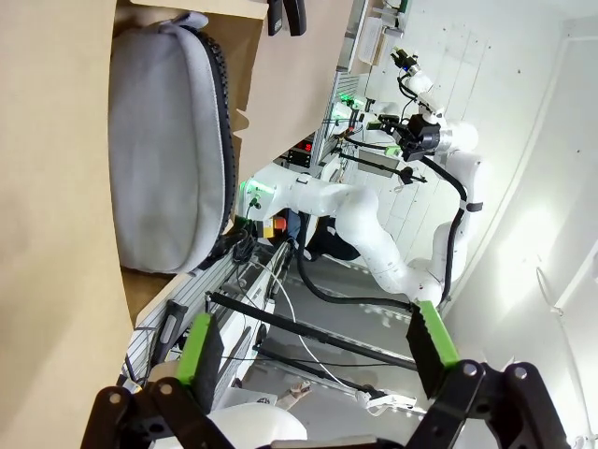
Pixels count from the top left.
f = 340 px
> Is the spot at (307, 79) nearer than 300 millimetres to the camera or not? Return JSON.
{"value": false}
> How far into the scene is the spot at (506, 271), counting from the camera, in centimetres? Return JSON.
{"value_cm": 293.3}
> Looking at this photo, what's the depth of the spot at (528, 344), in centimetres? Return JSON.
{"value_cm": 209.7}
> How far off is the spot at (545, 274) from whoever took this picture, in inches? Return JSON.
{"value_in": 86.1}
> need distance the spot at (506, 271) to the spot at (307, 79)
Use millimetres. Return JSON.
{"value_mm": 3105}
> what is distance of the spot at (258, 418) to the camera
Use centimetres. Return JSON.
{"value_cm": 35.4}
